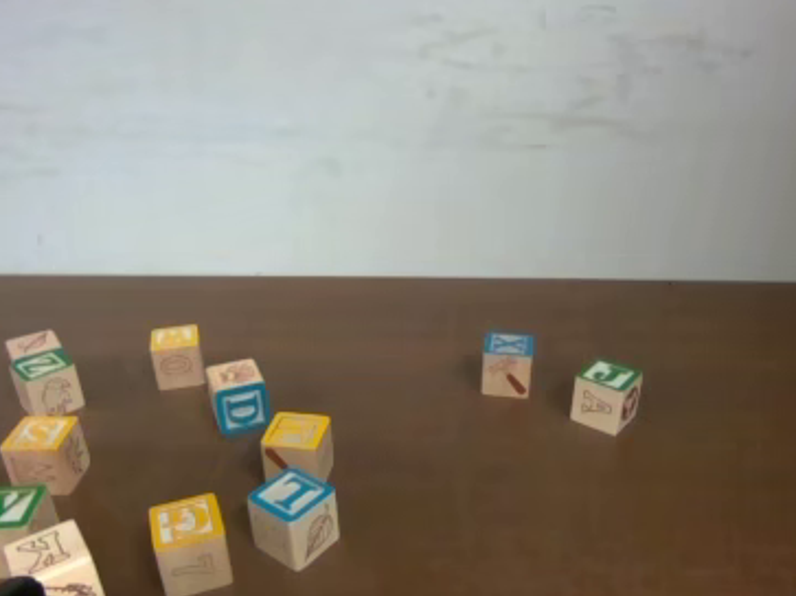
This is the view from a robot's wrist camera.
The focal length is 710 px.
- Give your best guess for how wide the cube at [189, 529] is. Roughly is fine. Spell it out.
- twenty-nine millimetres
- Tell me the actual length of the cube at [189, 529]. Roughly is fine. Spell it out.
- forty-one millimetres
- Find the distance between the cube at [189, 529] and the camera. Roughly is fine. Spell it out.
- three hundred fourteen millimetres
